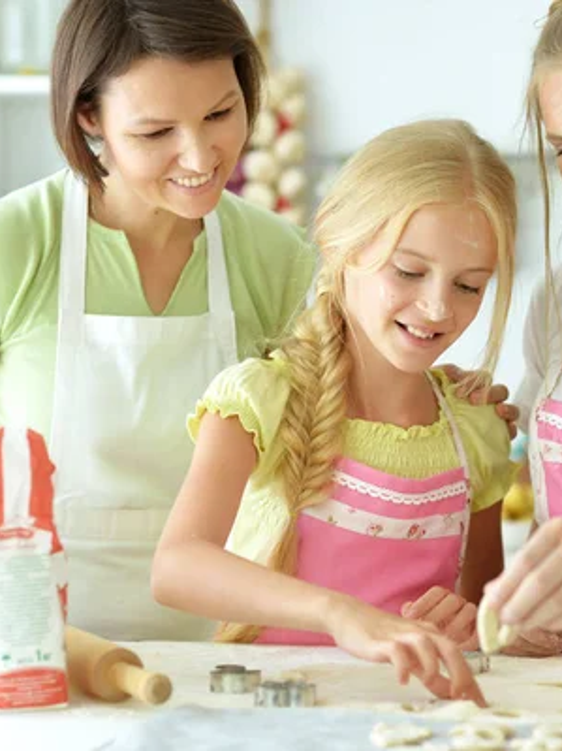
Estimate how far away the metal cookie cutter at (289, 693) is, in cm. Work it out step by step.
Opposite edges: (254, 693), (316, 693)
Physical span parallel to the image plane ≈ 4.9 cm
Span in pixels = 316 - 254 = 62 px
Focal length ≈ 2580 px
Distance from the camera = focal length × physical span / span in pixels = 2580 × 4.9 / 62 = 203.9 cm
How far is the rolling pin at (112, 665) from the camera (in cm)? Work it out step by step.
Opposite edges: (65, 649), (172, 691)
Physical span parallel to the image plane ≈ 9.2 cm
Span in pixels = √((172 - 65)² + (691 - 649)²) = 115 px
Distance from the camera = focal length × physical span / span in pixels = 2580 × 9.2 / 115 = 206.4 cm
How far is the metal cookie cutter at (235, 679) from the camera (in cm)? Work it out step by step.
Opposite edges: (209, 678), (261, 680)
Physical span parallel to the image plane ≈ 4.3 cm
Span in pixels = √((261 - 209)² + (680 - 678)²) = 52 px
Distance from the camera = focal length × physical span / span in pixels = 2580 × 4.3 / 52 = 213.3 cm
